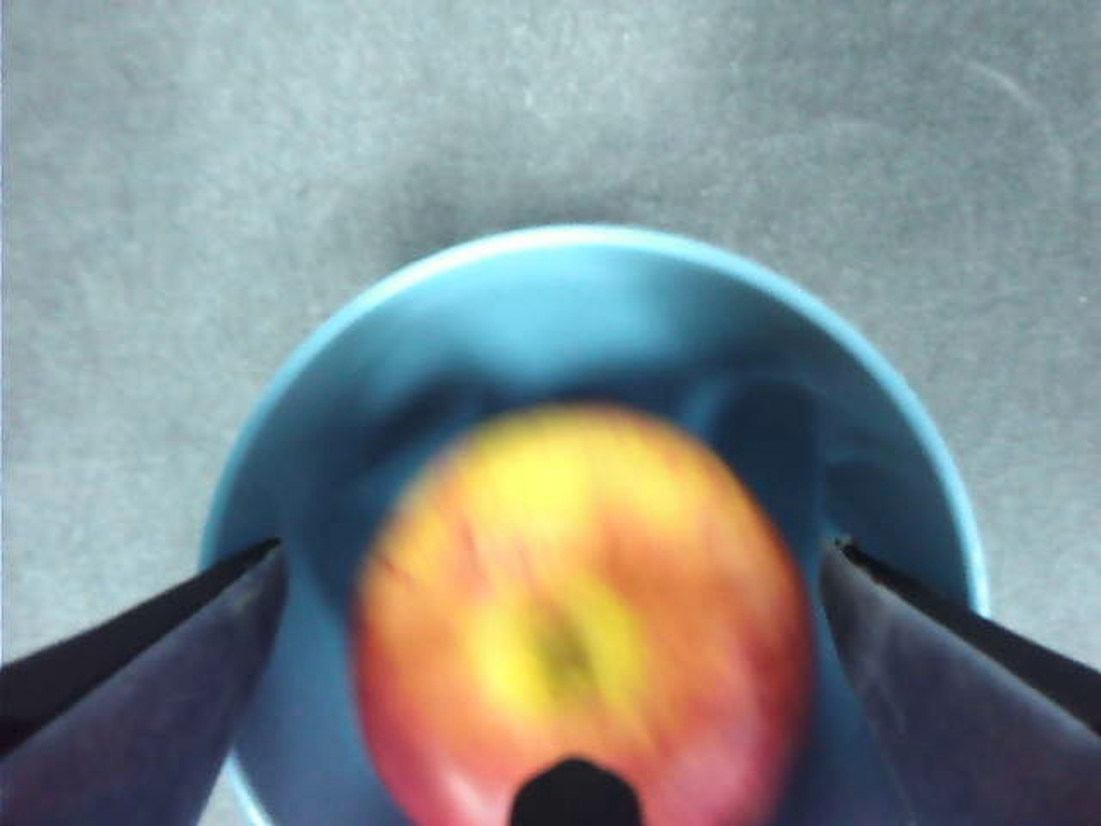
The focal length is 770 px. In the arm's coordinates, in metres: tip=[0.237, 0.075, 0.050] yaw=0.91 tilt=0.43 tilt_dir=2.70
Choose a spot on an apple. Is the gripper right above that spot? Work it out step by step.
Apple: at (582, 618)
Spot straight below the gripper: (563, 560)
Offset right in the image ≈ 0.004 m
Offset up in the image ≈ -0.004 m
Image right, in the arm's axes = (cos(yaw), sin(yaw)) = (cos(0.91), sin(0.91)) = (0.614, 0.790)
Image up, in the arm's axes = (-sin(yaw), cos(yaw)) = (-0.790, 0.614)
Move = offset right · image right + offset up · image up = 0.004 · (0.614, 0.790) + (-0.004) · (-0.790, 0.614) = (0.006, 0.001) m
Target = tip + move = (0.237, 0.075) + (0.006, 0.001) = (0.243, 0.076) m
Distance to move = √(0.006² + 0.001²) = 0.006 m
Lined up (within 0.02 m)? 0.006 < 0.02, so yes
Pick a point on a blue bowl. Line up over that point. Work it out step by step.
Blue bowl: at (566, 303)
Spot straight below the gripper: (563, 560)
Offset right in the image ≈ -0.001 m
Offset up in the image ≈ 0.045 m
Image right, in the arm's axes = (cos(yaw), sin(yaw)) = (cos(0.91), sin(0.91)) = (0.614, 0.790)
Image up, in the arm's axes = (-sin(yaw), cos(yaw)) = (-0.790, 0.614)
Move = offset right · image right + offset up · image up = -0.001 · (0.614, 0.790) + 0.045 · (-0.790, 0.614) = (-0.036, 0.027) m
Target = tip + move = (0.237, 0.075) + (-0.036, 0.027) = (0.201, 0.102) m
Distance to move = √((-0.036)² + 0.027²) = 0.045 m
Lined up already (within 0.02 m)? 0.045 ≥ 0.02, so no
